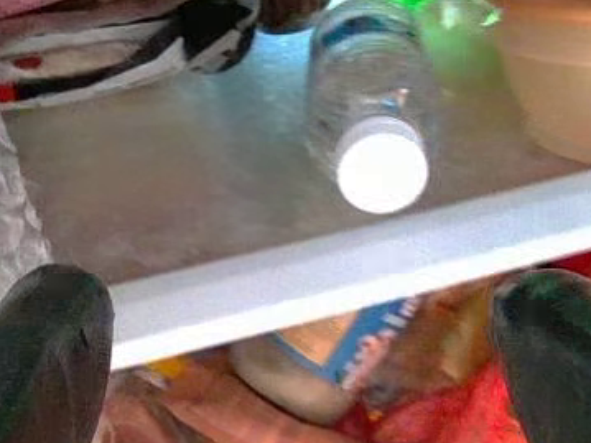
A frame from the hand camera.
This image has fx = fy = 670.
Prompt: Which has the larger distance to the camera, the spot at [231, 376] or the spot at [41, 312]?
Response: the spot at [231, 376]

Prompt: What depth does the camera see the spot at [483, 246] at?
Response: ~23.3 cm

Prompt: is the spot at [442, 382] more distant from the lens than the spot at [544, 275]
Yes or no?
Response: yes

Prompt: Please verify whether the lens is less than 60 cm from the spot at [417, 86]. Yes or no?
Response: yes

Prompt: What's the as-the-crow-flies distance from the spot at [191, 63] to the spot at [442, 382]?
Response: ~23.6 cm

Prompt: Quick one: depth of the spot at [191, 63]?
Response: ~39.5 cm

